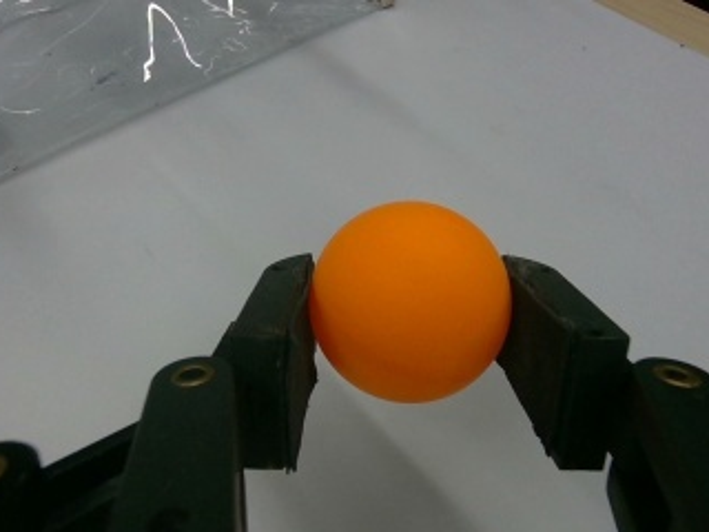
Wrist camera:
- measured depth of the spot at (690, 187): 20.8 centimetres
- distance from camera to the spot at (167, 404): 6.2 centimetres
- the spot at (530, 402) z distance from camera: 8.2 centimetres
